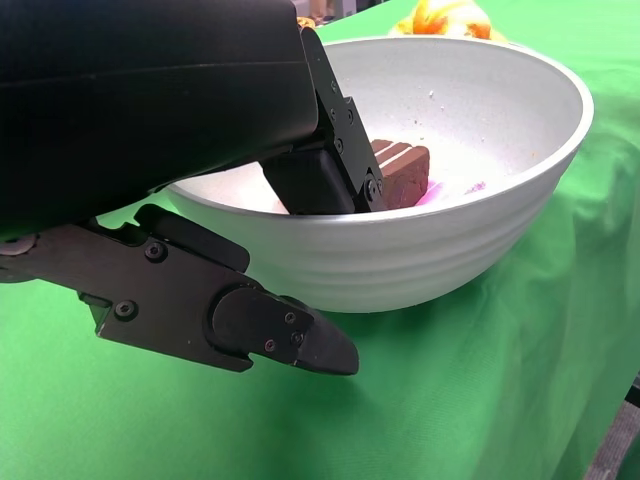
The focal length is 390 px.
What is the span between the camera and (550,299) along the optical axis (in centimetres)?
21.7

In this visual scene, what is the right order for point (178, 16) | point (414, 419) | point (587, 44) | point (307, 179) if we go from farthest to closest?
point (587, 44), point (414, 419), point (307, 179), point (178, 16)

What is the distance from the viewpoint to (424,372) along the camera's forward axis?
17.7 cm

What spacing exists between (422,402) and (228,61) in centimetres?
15.3

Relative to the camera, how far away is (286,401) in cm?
17.4

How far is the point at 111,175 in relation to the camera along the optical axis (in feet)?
0.197

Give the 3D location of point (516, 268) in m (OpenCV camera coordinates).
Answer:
(0.106, 0.016, 0.217)

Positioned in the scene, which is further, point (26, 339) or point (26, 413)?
point (26, 339)

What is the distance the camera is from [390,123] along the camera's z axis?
0.888 ft

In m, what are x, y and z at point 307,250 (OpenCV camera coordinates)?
(-0.006, 0.003, 0.119)

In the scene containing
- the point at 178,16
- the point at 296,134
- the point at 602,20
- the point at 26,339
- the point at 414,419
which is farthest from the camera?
the point at 602,20

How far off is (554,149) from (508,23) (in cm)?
54.4

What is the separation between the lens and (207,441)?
16.4 centimetres

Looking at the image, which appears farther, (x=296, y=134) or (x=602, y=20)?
(x=602, y=20)

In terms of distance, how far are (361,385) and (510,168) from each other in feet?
0.439

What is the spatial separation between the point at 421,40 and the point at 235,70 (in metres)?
0.218

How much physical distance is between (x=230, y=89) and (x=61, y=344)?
210mm

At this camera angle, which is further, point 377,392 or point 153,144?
point 377,392

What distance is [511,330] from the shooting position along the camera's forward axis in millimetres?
193

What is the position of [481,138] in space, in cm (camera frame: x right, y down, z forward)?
(9.3, -6.2, 23.5)

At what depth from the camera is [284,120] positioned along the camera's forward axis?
0.081 meters

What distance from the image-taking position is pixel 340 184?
4.64 inches

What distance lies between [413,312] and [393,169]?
75 millimetres
